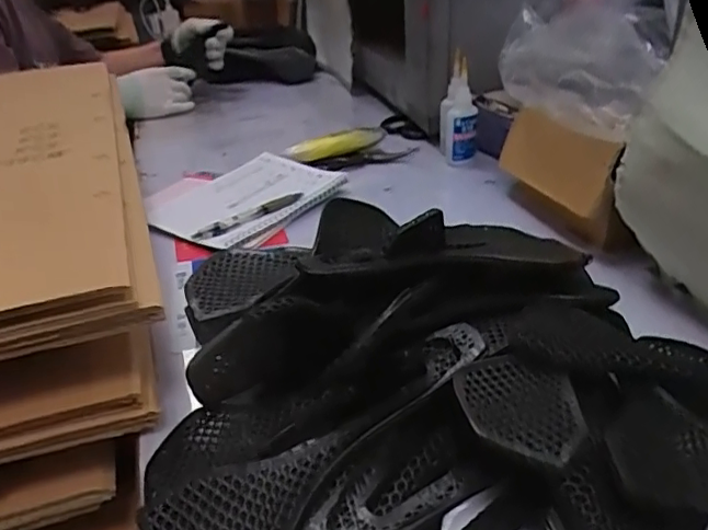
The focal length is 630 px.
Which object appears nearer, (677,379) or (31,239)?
(677,379)

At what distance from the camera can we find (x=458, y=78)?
769mm

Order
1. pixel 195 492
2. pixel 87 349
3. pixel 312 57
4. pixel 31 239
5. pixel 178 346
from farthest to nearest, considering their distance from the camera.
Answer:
pixel 312 57 → pixel 31 239 → pixel 178 346 → pixel 87 349 → pixel 195 492

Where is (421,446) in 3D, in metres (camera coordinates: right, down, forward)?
(0.039, 0.105, 0.363)

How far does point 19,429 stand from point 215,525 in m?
0.153

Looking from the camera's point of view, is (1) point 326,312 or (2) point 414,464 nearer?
(2) point 414,464

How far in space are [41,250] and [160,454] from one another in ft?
1.210

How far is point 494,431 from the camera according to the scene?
33.1 centimetres

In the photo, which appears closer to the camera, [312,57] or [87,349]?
[87,349]

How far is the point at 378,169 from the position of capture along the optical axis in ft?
2.708

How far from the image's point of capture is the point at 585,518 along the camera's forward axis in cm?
31.2

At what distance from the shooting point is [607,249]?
60.6cm

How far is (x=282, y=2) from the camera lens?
1.266 meters

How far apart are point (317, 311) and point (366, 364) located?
0.166ft

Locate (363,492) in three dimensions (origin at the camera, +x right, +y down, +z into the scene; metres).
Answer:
(0.005, 0.123, 0.339)

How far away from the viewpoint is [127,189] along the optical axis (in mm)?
597

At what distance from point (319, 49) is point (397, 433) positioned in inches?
35.81

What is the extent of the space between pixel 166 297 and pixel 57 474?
0.620ft

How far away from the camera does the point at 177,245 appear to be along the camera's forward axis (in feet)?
2.234

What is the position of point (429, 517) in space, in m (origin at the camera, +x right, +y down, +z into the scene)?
(0.039, 0.131, 0.325)

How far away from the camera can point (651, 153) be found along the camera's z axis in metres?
0.477

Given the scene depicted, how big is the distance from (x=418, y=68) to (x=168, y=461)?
62.6cm

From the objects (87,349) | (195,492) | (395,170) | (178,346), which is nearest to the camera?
(195,492)
